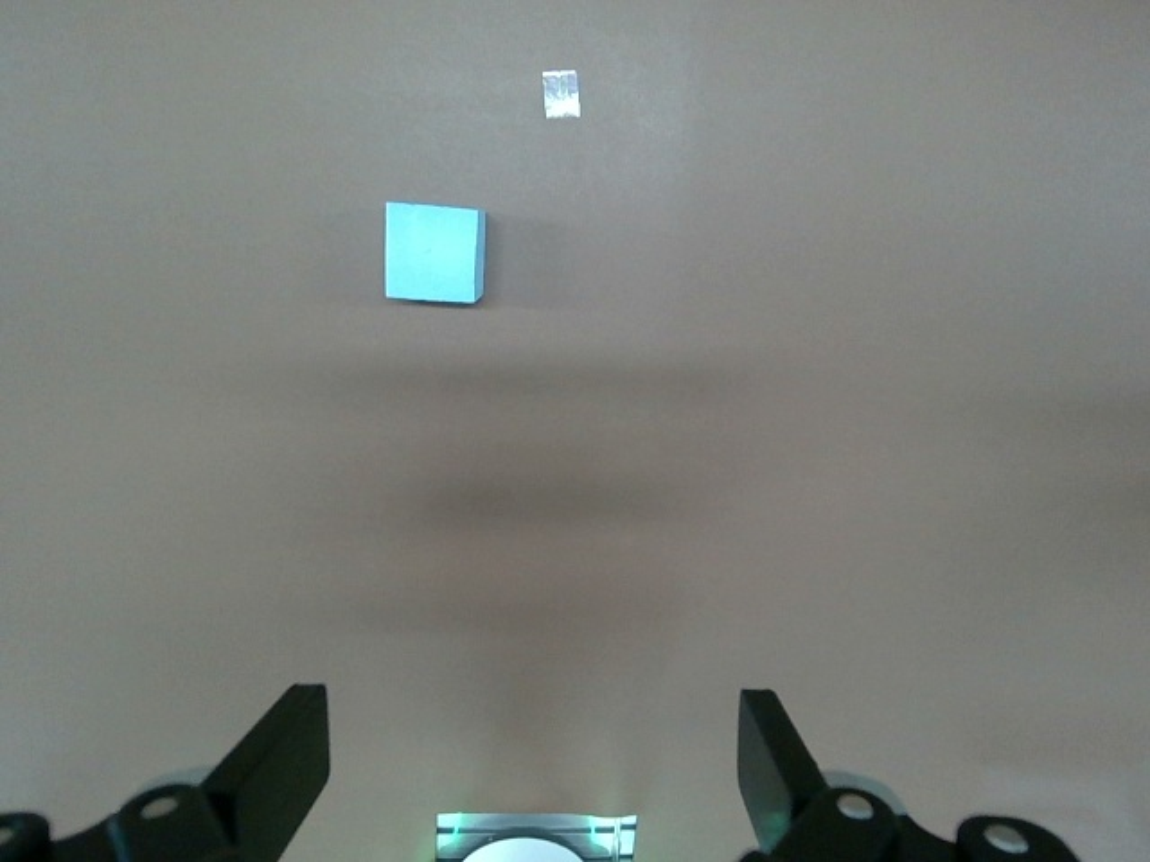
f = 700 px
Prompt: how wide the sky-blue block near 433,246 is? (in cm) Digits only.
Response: 6.5

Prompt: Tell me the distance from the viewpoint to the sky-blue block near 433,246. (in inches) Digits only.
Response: 18.1

